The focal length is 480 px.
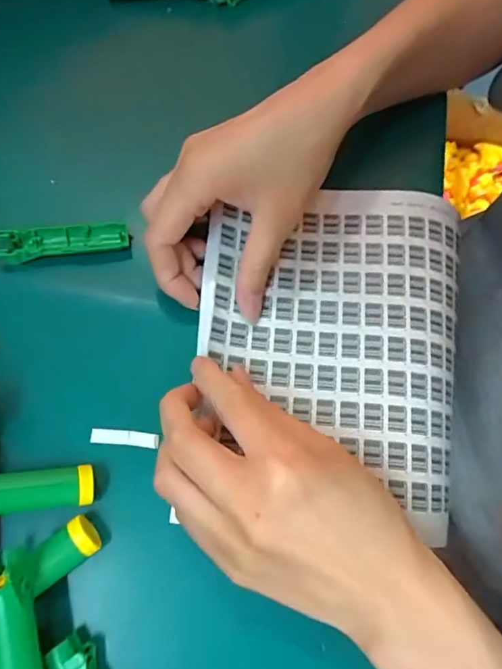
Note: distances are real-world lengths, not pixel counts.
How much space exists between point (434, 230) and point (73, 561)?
0.276 metres

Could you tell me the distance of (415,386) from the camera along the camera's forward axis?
10.78 inches

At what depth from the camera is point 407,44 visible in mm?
268

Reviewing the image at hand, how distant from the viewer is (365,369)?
0.274 m

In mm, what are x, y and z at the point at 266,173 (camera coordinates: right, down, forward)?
(7, -80, 243)

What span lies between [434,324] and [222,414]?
0.478 feet

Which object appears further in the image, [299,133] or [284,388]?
[284,388]

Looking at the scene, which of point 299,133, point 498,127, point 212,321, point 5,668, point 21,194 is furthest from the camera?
point 498,127

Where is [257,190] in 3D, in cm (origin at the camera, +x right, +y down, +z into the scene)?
(0.3, -7.3, 24.6)

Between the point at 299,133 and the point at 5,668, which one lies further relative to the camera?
the point at 299,133

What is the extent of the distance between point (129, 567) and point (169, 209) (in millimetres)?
187

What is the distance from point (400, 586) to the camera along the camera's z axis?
0.643 feet

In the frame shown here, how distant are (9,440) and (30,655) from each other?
10.5cm

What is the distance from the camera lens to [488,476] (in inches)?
12.21

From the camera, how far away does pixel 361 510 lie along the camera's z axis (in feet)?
0.642

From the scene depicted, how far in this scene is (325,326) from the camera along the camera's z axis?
28.4cm

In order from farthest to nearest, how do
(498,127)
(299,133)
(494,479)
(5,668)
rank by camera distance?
(498,127), (494,479), (299,133), (5,668)

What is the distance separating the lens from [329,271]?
0.295 m

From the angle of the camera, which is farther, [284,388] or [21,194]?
[21,194]

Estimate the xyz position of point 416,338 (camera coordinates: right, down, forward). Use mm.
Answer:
(95, 3, 281)

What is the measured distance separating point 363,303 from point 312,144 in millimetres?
96

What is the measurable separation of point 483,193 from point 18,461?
84.3cm

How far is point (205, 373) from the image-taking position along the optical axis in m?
0.238
